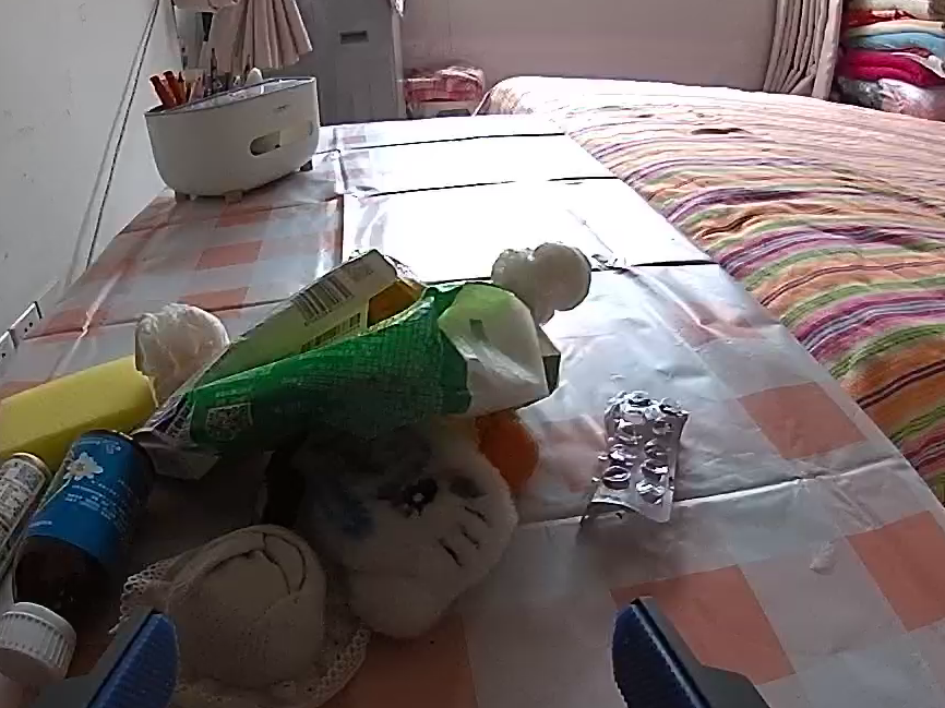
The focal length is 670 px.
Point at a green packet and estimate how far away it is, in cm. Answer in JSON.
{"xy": [464, 352], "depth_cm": 22.8}
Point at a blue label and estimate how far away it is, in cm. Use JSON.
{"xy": [88, 510], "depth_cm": 24.1}
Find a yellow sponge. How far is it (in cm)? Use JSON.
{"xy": [40, 421], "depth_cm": 31.6}
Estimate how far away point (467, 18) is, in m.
2.319
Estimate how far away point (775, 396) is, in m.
0.325
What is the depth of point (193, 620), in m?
0.200
